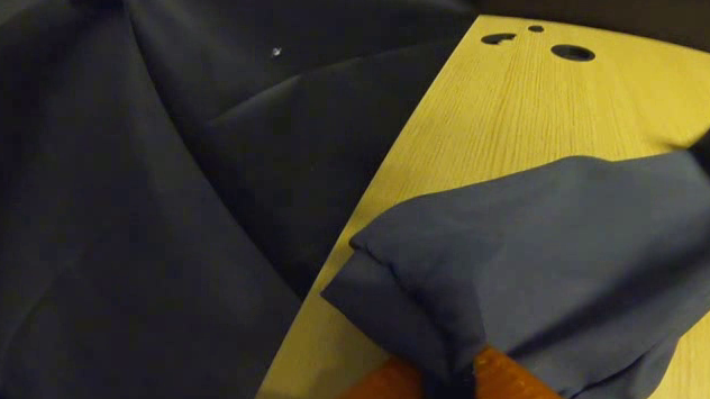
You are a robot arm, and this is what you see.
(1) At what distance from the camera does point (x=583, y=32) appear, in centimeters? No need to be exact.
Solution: 37 cm from the camera.
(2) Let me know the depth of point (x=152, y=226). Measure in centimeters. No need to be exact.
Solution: Close to 40 cm.
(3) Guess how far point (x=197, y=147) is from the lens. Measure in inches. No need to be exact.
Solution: 17 in.
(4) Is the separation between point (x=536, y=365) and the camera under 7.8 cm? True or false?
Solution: false
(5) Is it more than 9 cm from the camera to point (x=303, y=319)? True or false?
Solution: true
